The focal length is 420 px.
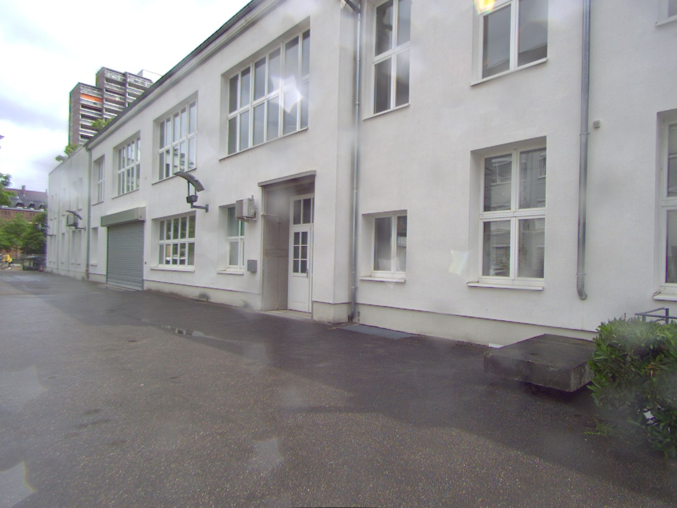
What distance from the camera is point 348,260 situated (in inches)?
394

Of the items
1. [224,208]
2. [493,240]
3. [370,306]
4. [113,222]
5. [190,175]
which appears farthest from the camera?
[113,222]

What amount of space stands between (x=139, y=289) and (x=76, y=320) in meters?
8.15

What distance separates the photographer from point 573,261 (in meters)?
6.36

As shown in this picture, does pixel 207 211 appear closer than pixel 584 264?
No

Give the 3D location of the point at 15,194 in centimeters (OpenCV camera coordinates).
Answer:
(-3666, -653, 4729)

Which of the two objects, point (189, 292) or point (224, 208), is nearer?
point (224, 208)

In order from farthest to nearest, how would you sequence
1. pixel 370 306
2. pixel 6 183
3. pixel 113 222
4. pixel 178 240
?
1. pixel 6 183
2. pixel 113 222
3. pixel 178 240
4. pixel 370 306

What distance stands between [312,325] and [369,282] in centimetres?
170

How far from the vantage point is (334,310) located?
31.9ft

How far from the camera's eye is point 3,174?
47.1 m

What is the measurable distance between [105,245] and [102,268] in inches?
56.8

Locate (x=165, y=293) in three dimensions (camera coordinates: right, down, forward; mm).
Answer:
(-6810, 1476, 16349)

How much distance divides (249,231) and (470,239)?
6.70 meters

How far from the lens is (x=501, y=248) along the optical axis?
9.26m

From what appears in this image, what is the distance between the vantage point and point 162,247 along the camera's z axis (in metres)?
18.3

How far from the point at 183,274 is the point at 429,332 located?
10.7m

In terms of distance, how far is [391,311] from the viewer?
9.04m

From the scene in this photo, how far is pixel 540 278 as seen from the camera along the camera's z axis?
6747 millimetres

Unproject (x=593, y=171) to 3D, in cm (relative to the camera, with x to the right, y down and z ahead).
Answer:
(380, -117, 620)

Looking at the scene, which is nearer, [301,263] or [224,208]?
[301,263]

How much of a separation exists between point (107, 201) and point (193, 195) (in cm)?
1271

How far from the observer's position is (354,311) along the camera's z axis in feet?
32.5
